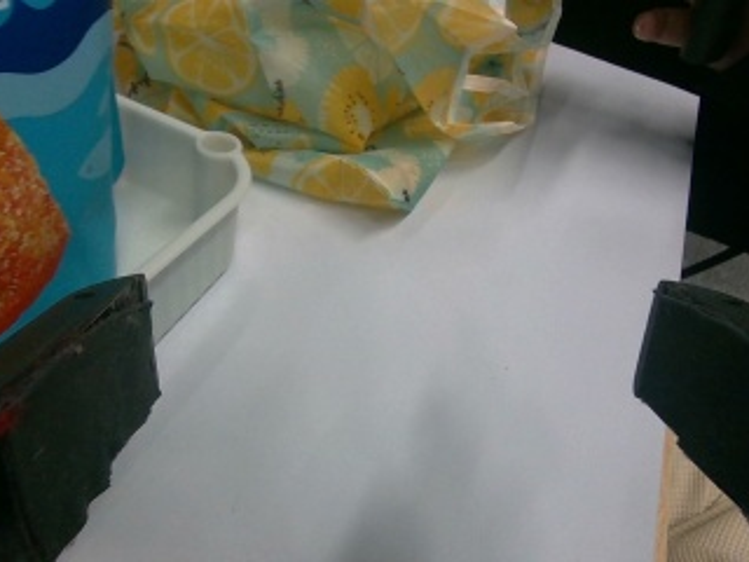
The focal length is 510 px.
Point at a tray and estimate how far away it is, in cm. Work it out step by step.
Pixel: (186, 181)
Endpoints: (178, 320), (184, 123)
Span in pixels = √((184 - 178)² + (320 - 123)²) = 197 px
Actual span ≈ 7.3 cm
Distance from the camera = focal length · actual span / span in pixels = 510 · 7.3 / 197 = 18.9 cm
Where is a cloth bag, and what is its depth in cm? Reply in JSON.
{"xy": [349, 85], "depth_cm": 22.4}
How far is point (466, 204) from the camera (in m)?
0.254
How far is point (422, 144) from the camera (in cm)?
24.5
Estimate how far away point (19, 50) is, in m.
0.106
